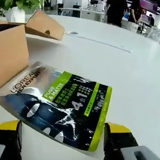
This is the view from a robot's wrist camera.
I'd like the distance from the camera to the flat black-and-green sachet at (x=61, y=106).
about 141 mm
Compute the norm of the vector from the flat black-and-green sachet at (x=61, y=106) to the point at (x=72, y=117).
about 22 mm
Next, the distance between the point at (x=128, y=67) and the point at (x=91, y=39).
about 192 mm
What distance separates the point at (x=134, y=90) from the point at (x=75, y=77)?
about 123 mm
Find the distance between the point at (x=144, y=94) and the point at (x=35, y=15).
about 257 mm
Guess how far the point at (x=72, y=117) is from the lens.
about 132 mm
